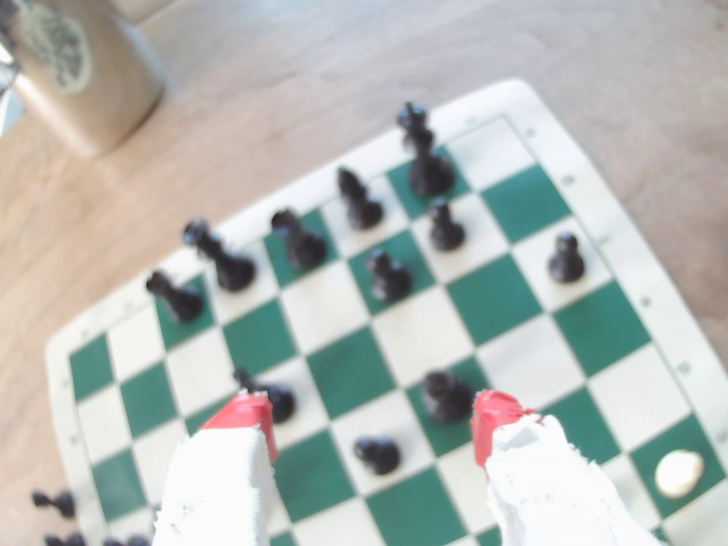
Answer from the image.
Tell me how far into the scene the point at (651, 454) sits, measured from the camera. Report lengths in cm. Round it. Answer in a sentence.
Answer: The camera sees the point at (651, 454) at a depth of 23 cm.
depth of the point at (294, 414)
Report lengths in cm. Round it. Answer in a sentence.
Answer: The camera sees the point at (294, 414) at a depth of 29 cm.
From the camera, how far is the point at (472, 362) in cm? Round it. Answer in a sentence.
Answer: The point at (472, 362) sits 28 cm from the camera.
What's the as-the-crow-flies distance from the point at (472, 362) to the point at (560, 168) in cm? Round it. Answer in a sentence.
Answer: In the real scene, the point at (472, 362) and the point at (560, 168) are separated by 11 cm, point to point.
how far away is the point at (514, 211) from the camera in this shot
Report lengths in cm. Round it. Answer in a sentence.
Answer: In camera coordinates, the point at (514, 211) has a depth of 30 cm.
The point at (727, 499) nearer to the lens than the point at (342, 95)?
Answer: yes
